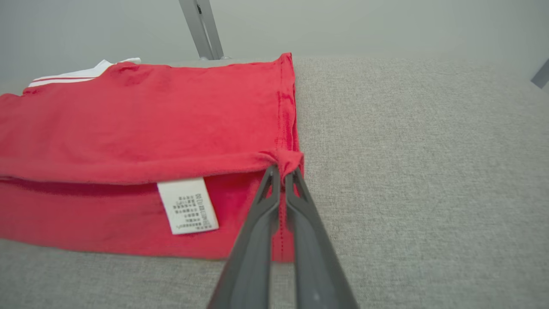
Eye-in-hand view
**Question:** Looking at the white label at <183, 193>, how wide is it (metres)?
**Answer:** 0.026 m.

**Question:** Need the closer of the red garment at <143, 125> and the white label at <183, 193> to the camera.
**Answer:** The white label.

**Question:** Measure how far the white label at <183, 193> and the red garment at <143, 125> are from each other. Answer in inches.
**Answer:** 5.4 in.

